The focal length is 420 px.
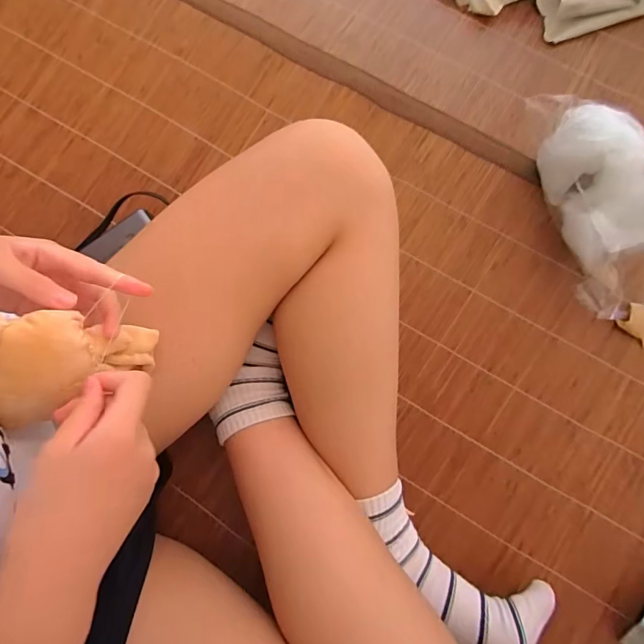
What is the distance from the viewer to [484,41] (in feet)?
1.712

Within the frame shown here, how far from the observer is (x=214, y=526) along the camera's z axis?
0.446 meters

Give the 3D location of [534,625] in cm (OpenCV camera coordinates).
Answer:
(18.1, 26.3, 38.9)

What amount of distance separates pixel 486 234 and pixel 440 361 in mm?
151

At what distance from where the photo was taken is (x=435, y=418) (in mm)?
474

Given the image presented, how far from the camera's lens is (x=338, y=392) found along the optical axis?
393 millimetres

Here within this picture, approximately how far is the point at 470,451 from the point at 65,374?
0.402 metres

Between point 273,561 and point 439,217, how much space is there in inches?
15.42

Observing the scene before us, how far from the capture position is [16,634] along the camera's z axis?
200 mm

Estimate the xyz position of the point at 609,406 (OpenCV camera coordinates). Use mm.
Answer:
(300, 88, 471)

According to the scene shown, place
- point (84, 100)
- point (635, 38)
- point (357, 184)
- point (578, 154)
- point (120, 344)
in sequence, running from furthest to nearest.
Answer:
1. point (635, 38)
2. point (84, 100)
3. point (578, 154)
4. point (357, 184)
5. point (120, 344)

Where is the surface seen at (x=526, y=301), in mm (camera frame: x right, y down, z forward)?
(221, -23, 477)

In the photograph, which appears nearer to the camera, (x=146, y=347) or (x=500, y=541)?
(x=146, y=347)

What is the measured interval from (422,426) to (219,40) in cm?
51.8

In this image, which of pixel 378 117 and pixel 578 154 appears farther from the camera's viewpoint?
pixel 378 117

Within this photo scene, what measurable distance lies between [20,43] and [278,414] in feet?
1.854

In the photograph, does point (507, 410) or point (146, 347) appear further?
point (507, 410)

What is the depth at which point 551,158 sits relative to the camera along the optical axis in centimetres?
45.0

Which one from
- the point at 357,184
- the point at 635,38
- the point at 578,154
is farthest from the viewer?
the point at 635,38

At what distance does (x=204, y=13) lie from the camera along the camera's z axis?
491mm

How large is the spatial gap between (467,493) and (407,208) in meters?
0.321

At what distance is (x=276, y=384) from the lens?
0.435 metres

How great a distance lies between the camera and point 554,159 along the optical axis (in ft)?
1.469
